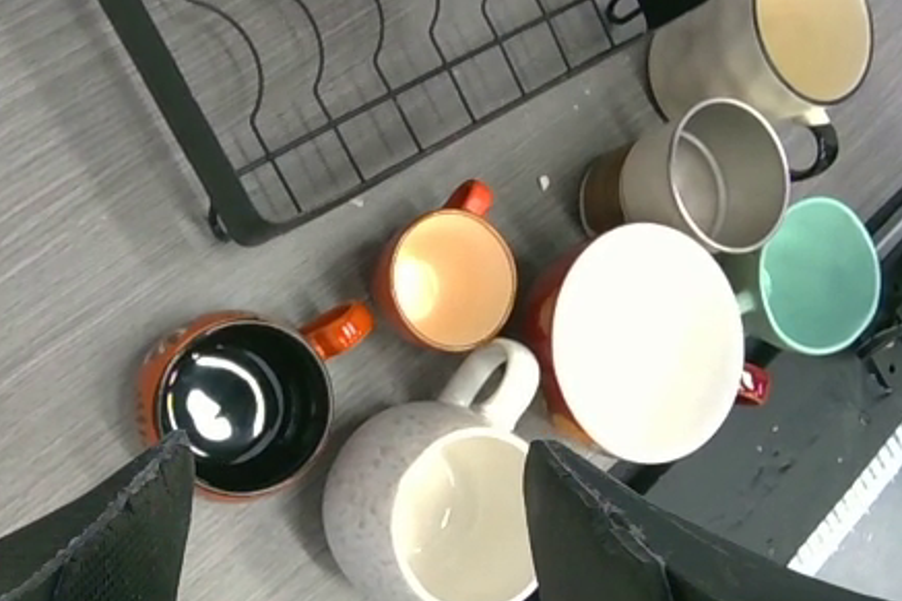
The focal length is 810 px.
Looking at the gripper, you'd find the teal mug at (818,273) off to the right in this shot.
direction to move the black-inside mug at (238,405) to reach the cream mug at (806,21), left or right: right
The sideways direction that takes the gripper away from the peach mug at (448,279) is left.
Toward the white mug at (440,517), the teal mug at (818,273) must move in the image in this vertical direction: down.
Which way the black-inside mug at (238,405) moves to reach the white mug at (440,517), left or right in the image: right.
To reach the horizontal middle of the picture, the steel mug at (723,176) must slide left.
